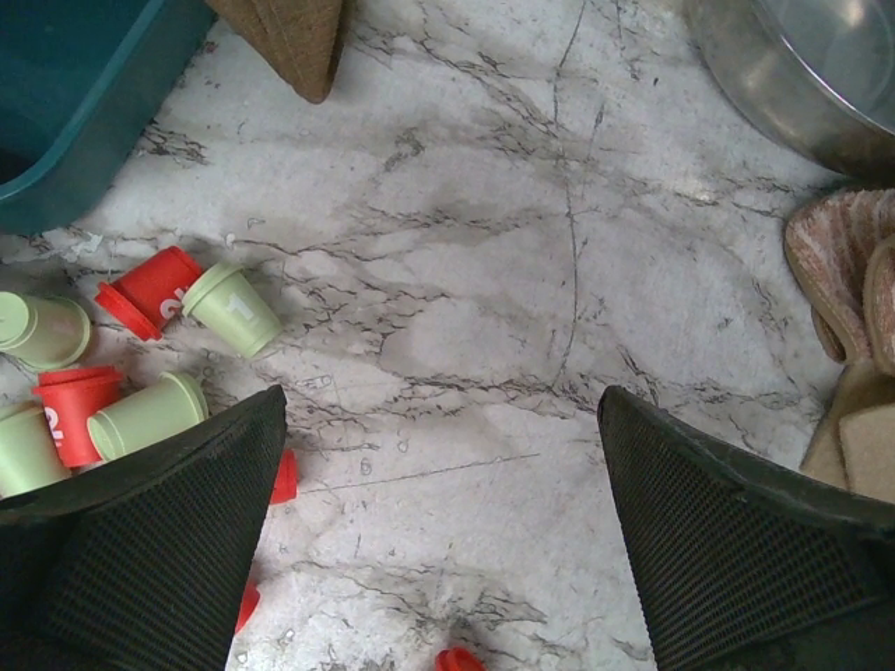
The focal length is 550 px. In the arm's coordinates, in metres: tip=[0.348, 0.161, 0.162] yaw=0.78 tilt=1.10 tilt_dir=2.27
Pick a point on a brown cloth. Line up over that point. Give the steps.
Brown cloth: at (297, 35)
Going straight down, the gripper lands at: (395, 431)
Gap right in the picture ≈ -0.056 m
Gap up in the picture ≈ 0.189 m
Picture right, in the arm's axes = (cos(yaw), sin(yaw)) = (cos(0.78), sin(0.78)) = (0.711, 0.703)
Picture up, in the arm's axes = (-sin(yaw), cos(yaw)) = (-0.703, 0.711)
Move = gap right * picture right + gap up * picture up = -0.056 * (0.711, 0.703) + 0.189 * (-0.703, 0.711) = (-0.173, 0.095) m
Goal = tip + move = (0.348, 0.161) + (-0.173, 0.095) = (0.175, 0.256) m
Length of the move = sqrt((-0.173)^2 + 0.095^2) = 0.197 m
Lined up before moving (within 0.02 m)? 0.197 >= 0.02, so no
